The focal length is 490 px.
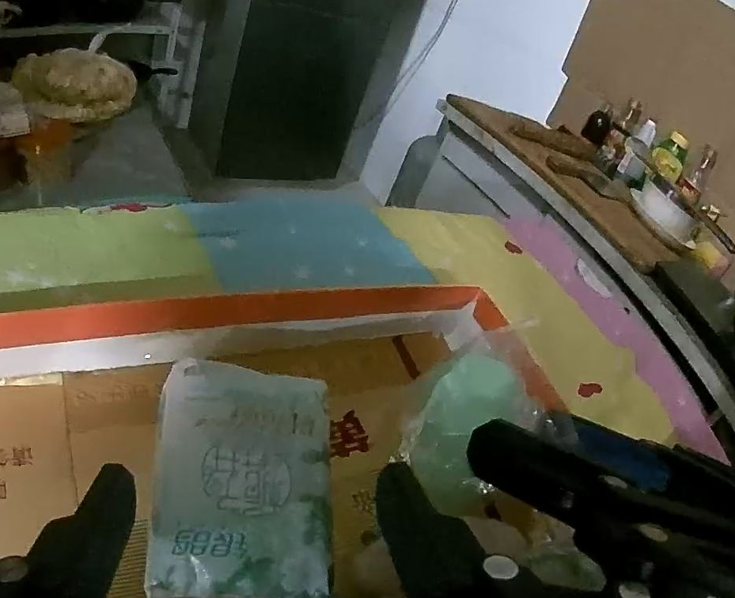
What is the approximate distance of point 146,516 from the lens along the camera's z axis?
12.7 centimetres

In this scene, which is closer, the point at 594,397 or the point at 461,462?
the point at 461,462

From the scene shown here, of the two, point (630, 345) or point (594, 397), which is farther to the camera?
point (630, 345)

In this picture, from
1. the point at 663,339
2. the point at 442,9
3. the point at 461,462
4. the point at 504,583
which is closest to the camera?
the point at 504,583

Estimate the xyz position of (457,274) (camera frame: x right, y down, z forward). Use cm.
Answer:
(5.9, -1.6, 31.3)

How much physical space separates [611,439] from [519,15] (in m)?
1.706

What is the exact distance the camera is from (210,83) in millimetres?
1718

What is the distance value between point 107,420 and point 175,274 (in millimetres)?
92

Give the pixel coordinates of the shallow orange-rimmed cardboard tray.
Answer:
(138, 318)

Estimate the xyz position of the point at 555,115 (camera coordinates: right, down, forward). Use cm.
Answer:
(62.1, -58.4, 140.0)

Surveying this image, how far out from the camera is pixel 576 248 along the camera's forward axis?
0.855 metres

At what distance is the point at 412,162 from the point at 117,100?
853 millimetres

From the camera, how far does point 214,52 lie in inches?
65.36

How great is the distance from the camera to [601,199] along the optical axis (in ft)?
2.955

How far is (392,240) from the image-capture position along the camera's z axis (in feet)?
1.036

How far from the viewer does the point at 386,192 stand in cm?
217.7

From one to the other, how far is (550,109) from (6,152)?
1.489m

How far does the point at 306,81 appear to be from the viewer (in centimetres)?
176.1
